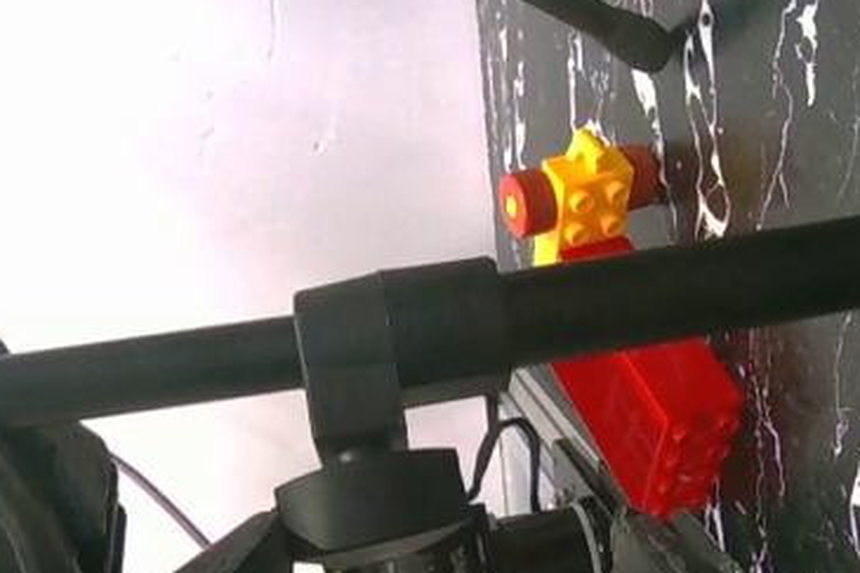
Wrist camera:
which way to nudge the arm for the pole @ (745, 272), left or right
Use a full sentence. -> Horizontally, the pole @ (745, 272) is offset from the gripper to the right.
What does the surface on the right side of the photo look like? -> It is dark with white, marble-like veins running through it.
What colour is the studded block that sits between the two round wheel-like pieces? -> Yellow
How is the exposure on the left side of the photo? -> The left side is very bright and looks overexposed, with little detail visible.
